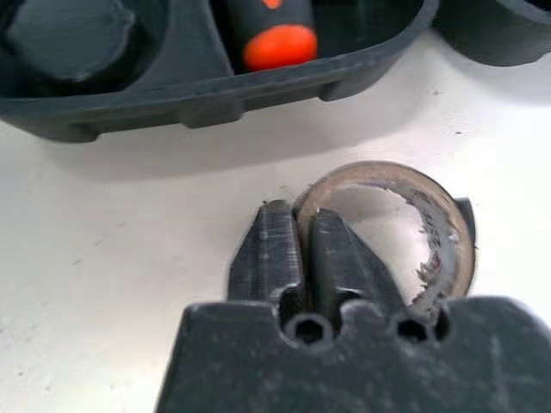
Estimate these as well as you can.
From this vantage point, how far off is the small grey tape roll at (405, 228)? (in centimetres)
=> 11.3
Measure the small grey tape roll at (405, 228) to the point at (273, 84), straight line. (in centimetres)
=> 6.3
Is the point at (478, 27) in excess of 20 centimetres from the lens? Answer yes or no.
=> no
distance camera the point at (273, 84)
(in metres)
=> 0.088
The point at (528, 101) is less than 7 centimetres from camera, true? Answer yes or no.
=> no
